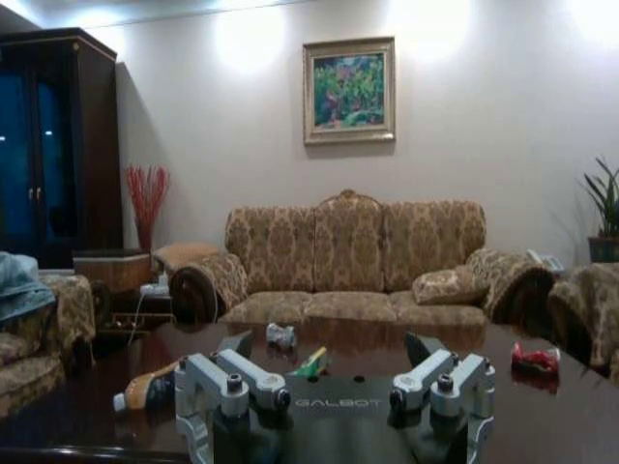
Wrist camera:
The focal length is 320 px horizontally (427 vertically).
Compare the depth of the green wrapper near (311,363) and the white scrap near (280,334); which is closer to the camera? green wrapper
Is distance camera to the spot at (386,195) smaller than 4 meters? yes
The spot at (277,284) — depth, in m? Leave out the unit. 2.503
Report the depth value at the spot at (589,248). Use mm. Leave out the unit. 2556
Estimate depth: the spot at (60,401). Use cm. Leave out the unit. 89.6
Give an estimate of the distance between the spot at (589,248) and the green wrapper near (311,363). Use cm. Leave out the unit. 282.0
